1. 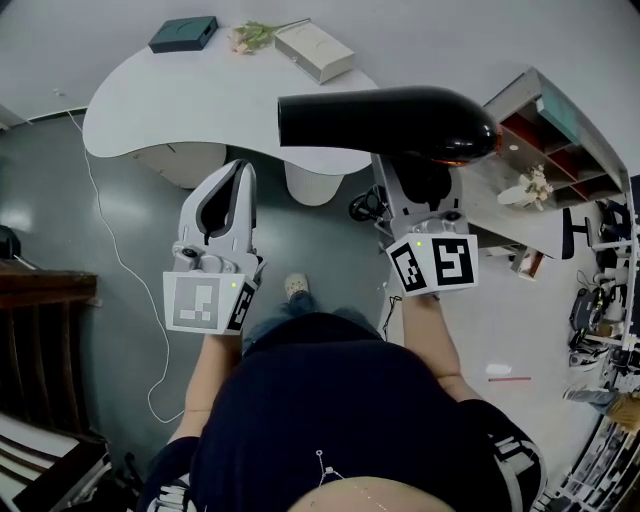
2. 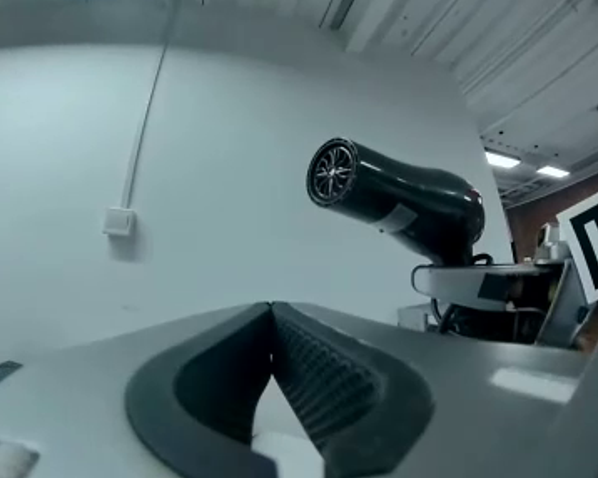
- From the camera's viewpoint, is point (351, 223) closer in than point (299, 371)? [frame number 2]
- No
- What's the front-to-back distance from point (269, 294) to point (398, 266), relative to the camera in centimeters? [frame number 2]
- 19.2 centimetres
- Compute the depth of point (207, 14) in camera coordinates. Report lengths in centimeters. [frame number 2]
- 94.5 centimetres
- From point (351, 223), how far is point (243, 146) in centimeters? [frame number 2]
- 52.0 centimetres
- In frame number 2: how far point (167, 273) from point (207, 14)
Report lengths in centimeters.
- 131.3 centimetres
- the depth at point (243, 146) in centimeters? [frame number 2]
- 89.2 centimetres
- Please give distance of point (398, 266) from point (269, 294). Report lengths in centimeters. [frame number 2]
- 54.2 centimetres
